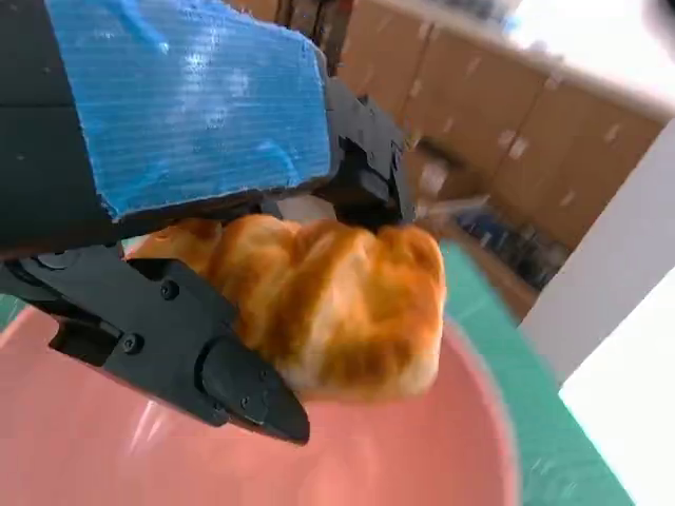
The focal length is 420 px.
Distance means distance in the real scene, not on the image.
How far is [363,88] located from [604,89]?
1126mm

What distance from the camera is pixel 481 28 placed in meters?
1.699

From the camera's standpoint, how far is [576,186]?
4.855ft

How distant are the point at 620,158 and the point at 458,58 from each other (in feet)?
2.533

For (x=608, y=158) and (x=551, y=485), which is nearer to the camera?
(x=551, y=485)

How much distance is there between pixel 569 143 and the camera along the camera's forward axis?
1.479 metres

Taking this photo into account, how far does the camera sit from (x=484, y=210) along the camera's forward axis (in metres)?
1.732

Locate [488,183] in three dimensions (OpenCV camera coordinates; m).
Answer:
(0.641, -0.302, 1.734)

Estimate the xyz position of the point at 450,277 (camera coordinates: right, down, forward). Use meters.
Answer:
(0.119, 0.023, 0.430)

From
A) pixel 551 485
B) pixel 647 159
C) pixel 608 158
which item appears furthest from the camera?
pixel 608 158

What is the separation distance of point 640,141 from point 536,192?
0.364 m

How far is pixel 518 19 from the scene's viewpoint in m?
1.741

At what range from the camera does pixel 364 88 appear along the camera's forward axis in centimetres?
213.6

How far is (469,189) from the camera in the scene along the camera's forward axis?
1.756m

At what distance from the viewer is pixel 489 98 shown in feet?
5.492

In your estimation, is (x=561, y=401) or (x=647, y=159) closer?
(x=561, y=401)

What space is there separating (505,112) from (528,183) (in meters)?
0.302
